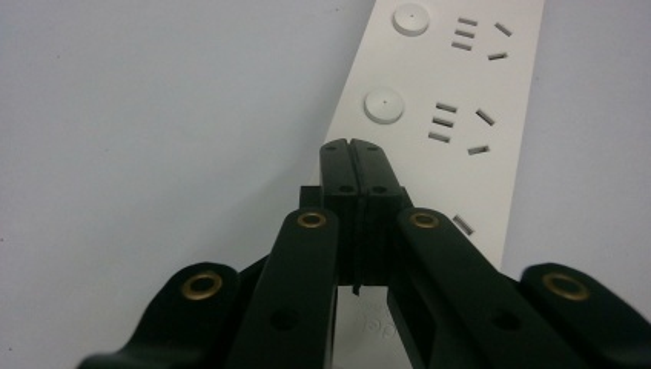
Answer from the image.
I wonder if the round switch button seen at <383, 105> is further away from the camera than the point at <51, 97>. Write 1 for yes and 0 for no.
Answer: 0
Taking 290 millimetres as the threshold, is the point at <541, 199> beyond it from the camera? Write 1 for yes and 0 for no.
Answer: 0
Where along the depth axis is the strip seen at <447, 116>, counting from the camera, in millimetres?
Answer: 124
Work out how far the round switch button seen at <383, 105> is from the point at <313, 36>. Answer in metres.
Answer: 0.073
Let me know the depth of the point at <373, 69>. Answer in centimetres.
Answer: 13.2
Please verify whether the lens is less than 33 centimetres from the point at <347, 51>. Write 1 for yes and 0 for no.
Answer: 1
